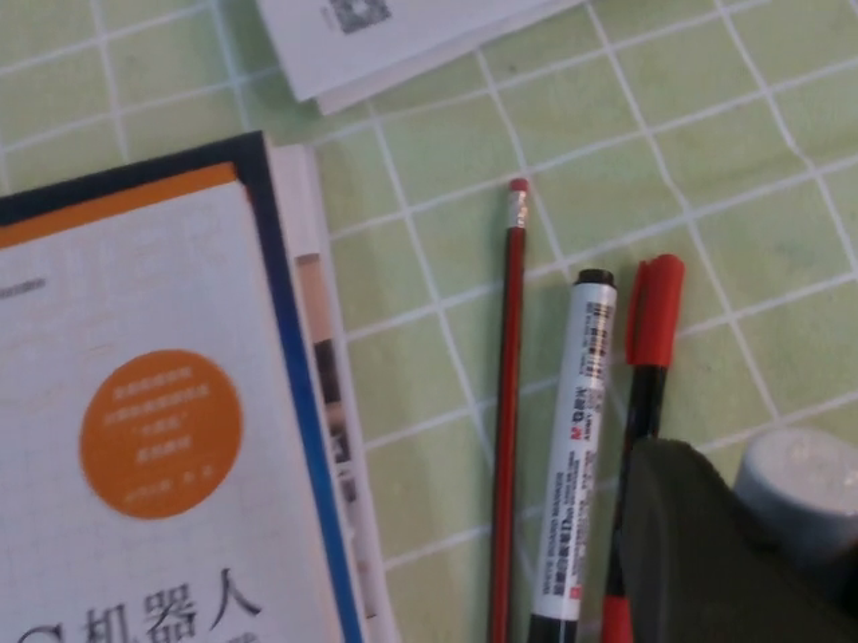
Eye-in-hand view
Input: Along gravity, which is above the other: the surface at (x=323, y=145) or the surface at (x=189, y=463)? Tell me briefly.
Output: The surface at (x=189, y=463) is higher.
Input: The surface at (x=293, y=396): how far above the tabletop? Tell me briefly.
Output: Its height is 1 in.
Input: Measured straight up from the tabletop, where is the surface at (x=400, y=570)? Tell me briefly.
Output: It's 0 in up.
